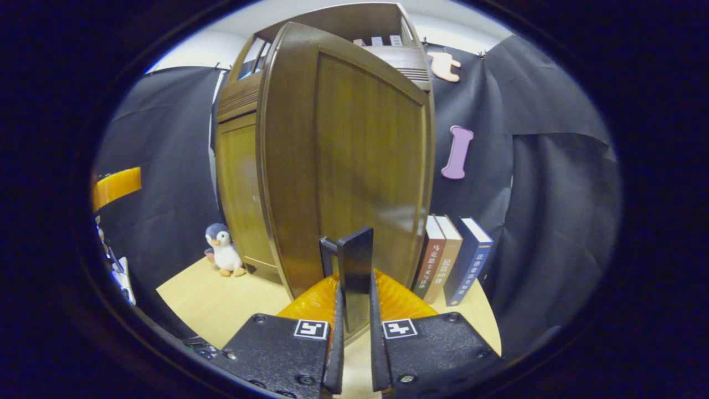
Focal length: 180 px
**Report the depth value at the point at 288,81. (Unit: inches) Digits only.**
3.2

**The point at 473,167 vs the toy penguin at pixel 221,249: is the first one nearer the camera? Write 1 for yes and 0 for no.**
0

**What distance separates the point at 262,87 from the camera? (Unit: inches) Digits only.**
2.9

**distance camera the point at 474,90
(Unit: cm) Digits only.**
58.9

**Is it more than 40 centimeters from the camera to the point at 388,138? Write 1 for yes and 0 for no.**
0

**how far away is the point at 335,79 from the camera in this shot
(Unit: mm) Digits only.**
108

